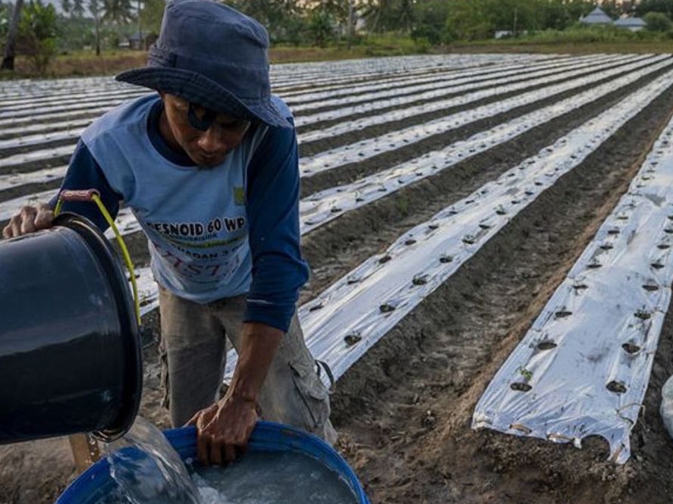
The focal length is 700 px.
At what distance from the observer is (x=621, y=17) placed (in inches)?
2757

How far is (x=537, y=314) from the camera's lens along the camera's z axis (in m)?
3.52

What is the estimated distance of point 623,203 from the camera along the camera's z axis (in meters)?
5.35

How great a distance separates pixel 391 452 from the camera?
2676 mm

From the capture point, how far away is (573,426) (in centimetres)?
256

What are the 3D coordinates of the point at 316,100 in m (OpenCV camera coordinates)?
(-0.34, -2.54, 11.67)

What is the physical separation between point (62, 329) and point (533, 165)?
633 cm

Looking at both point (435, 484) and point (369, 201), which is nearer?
point (435, 484)

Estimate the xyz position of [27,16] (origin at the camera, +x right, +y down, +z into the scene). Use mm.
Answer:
(-8262, -6332, 19250)

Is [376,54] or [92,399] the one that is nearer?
[92,399]

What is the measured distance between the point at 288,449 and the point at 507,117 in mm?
9426

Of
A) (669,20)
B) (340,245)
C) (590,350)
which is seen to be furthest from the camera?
(669,20)

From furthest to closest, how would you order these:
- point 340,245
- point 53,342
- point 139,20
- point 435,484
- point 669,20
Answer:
point 669,20, point 139,20, point 340,245, point 435,484, point 53,342

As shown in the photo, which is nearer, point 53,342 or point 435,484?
point 53,342

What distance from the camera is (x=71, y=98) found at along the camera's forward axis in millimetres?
12209

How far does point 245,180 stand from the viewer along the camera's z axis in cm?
164

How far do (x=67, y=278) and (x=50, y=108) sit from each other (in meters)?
10.4

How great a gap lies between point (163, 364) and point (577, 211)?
14.6 feet

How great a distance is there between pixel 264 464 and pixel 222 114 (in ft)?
2.62

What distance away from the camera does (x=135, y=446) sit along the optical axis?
4.81 feet

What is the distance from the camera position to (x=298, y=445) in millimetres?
1569

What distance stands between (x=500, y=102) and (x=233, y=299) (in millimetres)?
10692

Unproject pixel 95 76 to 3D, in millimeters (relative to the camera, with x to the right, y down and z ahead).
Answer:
(-5927, -4333, 17621)
